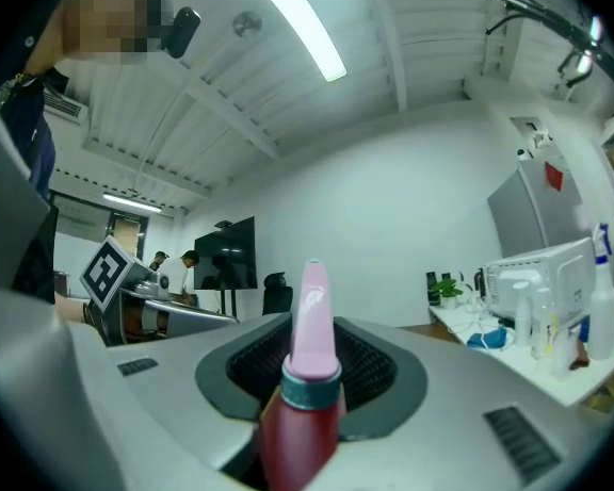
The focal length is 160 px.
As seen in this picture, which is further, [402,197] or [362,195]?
[362,195]

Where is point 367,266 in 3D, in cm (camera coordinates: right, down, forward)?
(50.0, 18.1, 128.7)

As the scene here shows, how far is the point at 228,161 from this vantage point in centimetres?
217.9

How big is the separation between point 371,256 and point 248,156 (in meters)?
2.167

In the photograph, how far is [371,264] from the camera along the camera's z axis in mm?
1271

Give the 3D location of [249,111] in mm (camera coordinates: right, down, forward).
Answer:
(-652, -1487, 1415)

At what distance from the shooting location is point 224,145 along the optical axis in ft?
6.111

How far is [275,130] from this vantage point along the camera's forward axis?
171.5cm

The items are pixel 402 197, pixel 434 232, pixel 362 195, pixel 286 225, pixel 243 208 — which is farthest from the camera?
pixel 243 208

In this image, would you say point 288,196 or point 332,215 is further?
point 288,196

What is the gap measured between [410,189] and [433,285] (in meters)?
0.800

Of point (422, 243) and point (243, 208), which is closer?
point (422, 243)

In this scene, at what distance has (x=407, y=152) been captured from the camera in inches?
47.09

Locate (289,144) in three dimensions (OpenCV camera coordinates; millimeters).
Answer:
(-248, -1374, 1954)

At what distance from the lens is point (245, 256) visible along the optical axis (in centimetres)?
155.3

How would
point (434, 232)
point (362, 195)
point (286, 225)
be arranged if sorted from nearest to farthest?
point (434, 232), point (362, 195), point (286, 225)

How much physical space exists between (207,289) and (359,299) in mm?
1802

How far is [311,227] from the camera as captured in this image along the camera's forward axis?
1.608 metres

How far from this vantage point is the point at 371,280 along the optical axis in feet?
4.114

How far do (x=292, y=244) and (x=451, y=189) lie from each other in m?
1.564

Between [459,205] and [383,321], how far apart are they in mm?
1117

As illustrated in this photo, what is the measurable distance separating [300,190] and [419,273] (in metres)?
1.432

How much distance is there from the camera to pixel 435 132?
1060 mm
